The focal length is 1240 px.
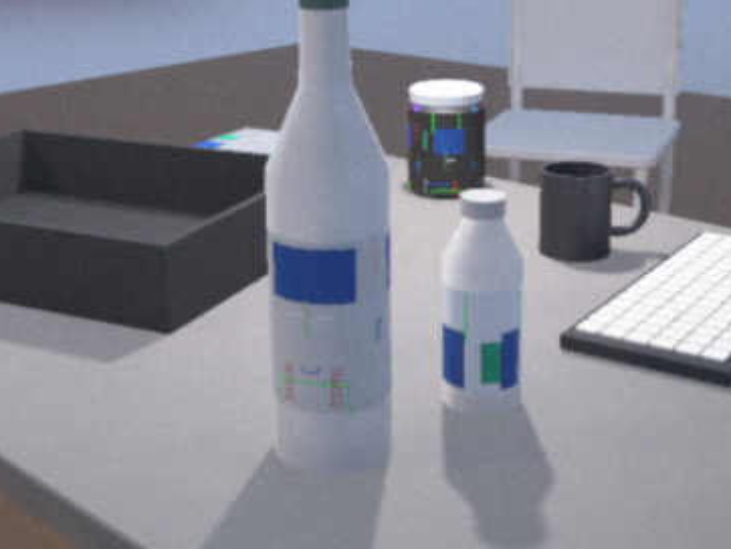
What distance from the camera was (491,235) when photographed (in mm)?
827

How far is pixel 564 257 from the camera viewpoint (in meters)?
1.16

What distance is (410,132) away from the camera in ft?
4.44

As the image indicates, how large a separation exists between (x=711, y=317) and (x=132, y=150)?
64.0 centimetres

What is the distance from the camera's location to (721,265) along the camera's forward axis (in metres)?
1.09

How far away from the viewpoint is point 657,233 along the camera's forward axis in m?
1.24

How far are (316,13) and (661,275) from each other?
48.0cm

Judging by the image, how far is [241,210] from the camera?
1.07 meters

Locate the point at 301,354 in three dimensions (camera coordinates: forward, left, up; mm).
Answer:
(758, 39, -48)

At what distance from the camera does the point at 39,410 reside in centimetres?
86.4

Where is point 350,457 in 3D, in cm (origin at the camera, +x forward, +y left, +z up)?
(77.8, 1.0, -11.2)

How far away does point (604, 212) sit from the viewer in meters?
1.15
